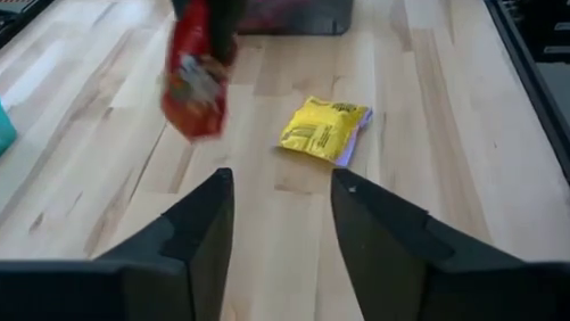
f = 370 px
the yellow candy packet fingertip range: 23.8 centimetres.
